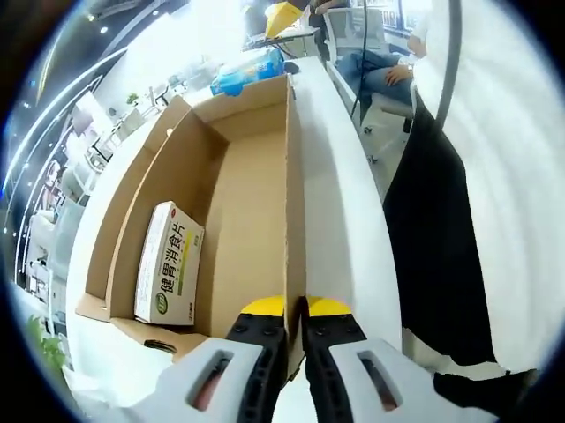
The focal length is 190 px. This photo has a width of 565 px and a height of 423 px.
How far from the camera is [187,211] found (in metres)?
0.217

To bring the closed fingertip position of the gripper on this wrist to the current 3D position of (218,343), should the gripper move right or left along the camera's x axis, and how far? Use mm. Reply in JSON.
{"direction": "left", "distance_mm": 26}

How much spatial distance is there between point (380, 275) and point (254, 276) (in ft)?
0.384

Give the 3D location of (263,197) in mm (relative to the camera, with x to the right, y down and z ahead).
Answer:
(-34, -20, 212)

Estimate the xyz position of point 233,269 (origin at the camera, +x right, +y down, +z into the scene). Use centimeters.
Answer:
(-6.1, 5.5, 18.0)

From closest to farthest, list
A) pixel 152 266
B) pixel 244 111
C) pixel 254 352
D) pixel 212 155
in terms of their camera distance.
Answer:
pixel 254 352
pixel 152 266
pixel 244 111
pixel 212 155

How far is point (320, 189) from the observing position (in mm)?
207

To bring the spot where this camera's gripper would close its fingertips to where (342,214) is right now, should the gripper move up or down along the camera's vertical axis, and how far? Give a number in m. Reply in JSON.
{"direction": "up", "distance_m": 0.051}

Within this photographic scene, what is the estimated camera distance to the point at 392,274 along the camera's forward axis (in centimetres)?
14.7

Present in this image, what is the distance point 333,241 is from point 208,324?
0.154m

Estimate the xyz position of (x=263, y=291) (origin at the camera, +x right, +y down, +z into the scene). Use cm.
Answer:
(-2.7, 7.0, 16.3)

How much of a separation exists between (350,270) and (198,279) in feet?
0.529

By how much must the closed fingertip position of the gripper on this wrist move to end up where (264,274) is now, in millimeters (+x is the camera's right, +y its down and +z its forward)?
(-24, 5, 46)

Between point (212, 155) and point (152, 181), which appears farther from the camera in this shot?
point (212, 155)

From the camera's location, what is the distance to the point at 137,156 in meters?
0.252

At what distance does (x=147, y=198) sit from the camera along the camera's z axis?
6.00 inches

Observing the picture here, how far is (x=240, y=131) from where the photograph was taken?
0.887 ft

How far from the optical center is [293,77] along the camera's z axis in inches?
15.39

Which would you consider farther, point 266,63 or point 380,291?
point 266,63

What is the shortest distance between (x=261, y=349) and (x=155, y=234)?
0.485 feet

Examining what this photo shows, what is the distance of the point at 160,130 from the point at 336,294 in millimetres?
374

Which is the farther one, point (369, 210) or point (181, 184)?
point (181, 184)

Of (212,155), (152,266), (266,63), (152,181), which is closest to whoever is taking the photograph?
(152,266)

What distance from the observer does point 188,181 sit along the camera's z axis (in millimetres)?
221

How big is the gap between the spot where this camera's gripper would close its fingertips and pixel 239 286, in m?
0.070

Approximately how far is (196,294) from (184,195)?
12.5 centimetres

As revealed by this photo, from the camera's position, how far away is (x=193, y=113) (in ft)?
0.733
